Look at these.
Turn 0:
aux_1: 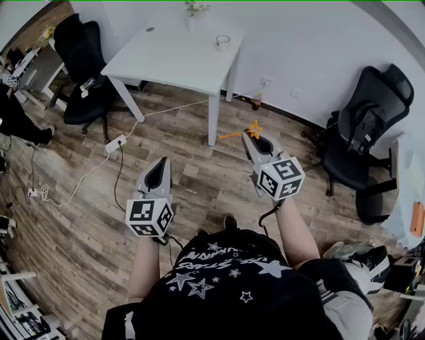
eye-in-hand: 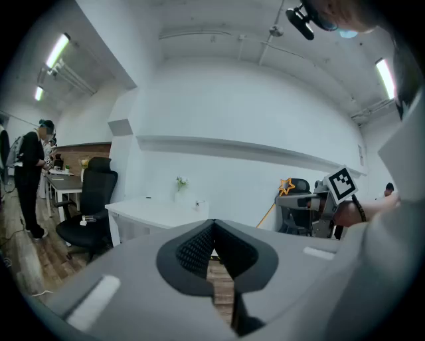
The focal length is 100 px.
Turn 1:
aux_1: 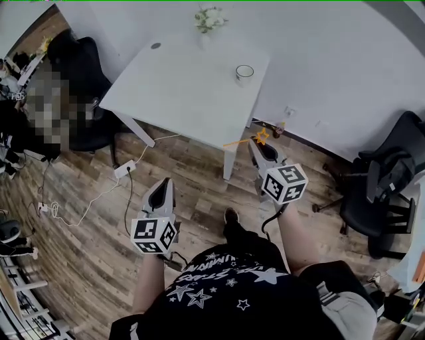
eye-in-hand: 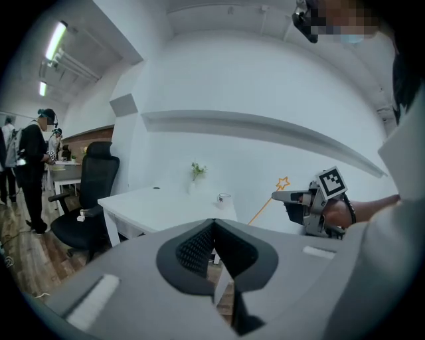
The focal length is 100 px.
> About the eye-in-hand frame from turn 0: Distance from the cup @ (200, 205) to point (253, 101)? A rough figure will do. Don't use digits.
one hundred thirty-three centimetres
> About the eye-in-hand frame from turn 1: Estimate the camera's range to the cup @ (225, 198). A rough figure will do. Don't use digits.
sixty-one centimetres
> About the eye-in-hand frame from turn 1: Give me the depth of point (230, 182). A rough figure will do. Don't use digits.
eighty-eight centimetres
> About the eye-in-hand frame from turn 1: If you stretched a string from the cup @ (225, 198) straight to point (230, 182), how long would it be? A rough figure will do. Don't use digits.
twenty-nine centimetres
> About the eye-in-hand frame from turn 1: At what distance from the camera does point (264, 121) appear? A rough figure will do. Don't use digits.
seventy-seven centimetres
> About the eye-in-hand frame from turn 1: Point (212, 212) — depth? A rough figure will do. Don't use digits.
fifty-six centimetres
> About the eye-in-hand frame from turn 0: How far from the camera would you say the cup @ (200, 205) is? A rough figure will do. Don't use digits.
eighty-three centimetres
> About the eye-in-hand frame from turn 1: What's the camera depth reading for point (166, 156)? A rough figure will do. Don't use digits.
ninety-four centimetres
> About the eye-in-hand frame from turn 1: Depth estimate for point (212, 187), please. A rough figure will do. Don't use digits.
ninety centimetres
